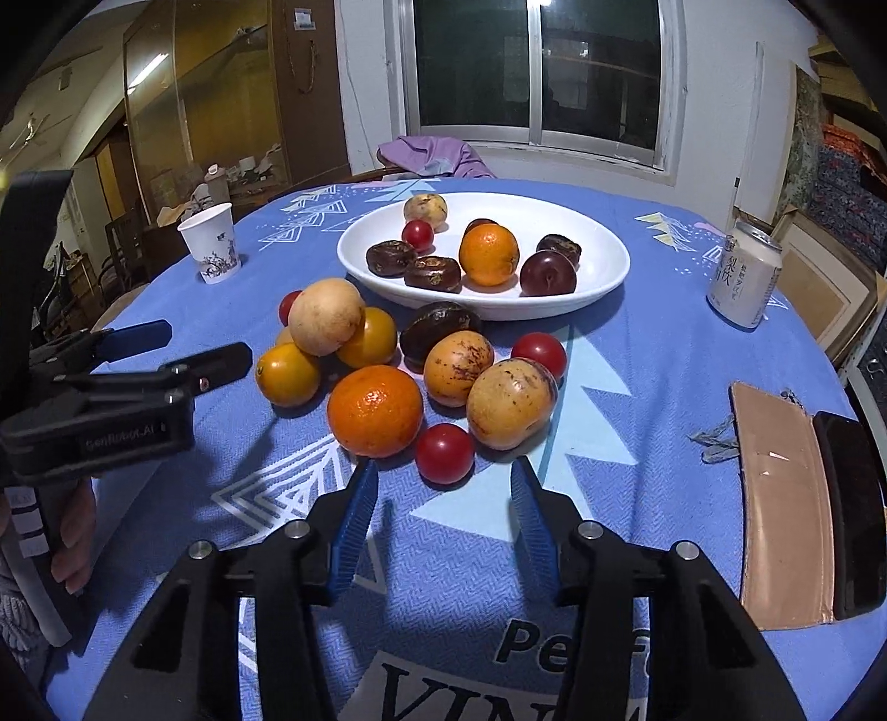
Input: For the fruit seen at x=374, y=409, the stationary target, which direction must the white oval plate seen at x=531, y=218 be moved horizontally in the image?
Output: Left
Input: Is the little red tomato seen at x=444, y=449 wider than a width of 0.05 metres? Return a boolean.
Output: False
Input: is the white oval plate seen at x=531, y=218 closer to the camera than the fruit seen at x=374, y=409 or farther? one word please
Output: Farther
